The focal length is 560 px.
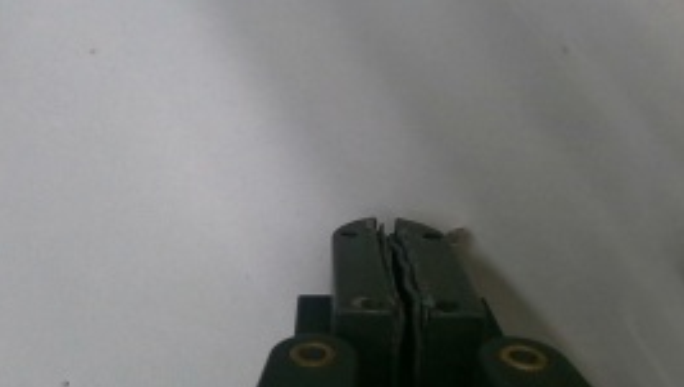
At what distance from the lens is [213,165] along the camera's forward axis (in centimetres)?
12.1

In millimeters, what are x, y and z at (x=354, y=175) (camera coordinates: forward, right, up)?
(119, 3, 4)

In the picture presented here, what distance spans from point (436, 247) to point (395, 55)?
0.053 meters

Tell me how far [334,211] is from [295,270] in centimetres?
1.5

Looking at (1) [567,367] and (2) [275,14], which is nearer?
(1) [567,367]

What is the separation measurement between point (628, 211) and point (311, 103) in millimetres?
70

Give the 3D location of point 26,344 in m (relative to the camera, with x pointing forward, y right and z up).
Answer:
(0.114, -0.066, -0.032)

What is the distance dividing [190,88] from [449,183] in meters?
0.061

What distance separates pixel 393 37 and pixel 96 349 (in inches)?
3.64

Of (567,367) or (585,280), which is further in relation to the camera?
(585,280)

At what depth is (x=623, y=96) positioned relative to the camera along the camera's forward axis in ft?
0.395

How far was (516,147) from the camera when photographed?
11.9cm

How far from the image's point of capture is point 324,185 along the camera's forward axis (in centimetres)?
11.9

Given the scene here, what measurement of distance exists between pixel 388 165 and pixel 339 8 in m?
0.038

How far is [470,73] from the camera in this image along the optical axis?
4.84 inches

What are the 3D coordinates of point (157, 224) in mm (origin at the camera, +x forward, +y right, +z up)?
(118, -40, -7)

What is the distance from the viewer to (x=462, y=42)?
4.91 inches

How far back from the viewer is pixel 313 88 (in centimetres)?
12.4

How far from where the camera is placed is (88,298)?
11.5 cm

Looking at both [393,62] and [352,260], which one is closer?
[352,260]

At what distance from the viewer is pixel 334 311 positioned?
7.5cm
